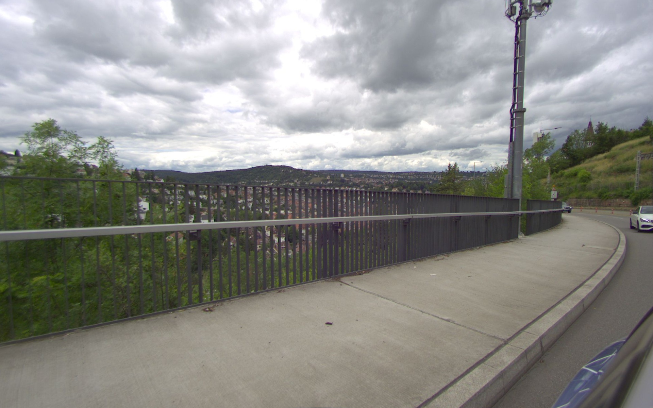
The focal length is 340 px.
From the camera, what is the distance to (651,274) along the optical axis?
7043 mm

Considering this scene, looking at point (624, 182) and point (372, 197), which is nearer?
point (372, 197)

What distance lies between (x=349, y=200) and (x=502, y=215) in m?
6.78

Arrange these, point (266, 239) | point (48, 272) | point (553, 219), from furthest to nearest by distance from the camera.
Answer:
1. point (553, 219)
2. point (48, 272)
3. point (266, 239)

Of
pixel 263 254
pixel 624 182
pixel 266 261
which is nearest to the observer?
pixel 266 261

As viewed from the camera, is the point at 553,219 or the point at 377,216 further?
the point at 553,219

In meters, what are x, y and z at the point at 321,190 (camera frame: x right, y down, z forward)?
(-0.01, -0.13, 4.88)

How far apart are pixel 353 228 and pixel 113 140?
4.95 meters

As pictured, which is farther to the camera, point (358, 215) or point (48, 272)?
point (48, 272)

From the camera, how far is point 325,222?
479cm

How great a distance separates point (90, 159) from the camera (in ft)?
21.4

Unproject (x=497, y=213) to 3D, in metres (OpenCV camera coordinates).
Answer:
(4.99, 0.37, 9.61)

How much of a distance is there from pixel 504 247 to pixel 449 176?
211 feet

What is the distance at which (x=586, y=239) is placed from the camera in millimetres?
11676

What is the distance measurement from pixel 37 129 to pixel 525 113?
13.3 metres

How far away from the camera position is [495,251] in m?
8.06

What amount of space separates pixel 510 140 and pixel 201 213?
11.3 m

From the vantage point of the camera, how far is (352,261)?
1602cm

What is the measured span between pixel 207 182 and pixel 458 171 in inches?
2802

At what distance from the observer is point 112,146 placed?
22.0ft

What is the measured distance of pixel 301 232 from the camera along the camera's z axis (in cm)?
463

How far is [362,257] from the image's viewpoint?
16.5 metres

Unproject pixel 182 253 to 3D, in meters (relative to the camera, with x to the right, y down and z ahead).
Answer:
(-2.84, 1.04, 6.87)
